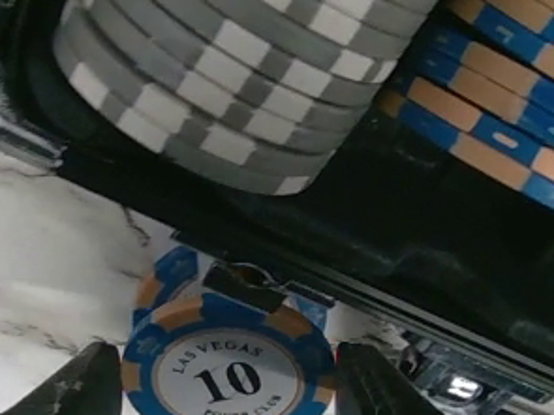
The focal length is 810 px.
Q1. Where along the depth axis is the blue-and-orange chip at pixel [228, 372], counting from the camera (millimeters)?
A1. 149 mm

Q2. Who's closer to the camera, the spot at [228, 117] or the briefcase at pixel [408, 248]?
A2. The spot at [228, 117]

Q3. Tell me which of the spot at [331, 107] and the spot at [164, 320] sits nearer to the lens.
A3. The spot at [331, 107]

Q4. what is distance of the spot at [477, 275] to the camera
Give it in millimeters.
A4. 124 mm

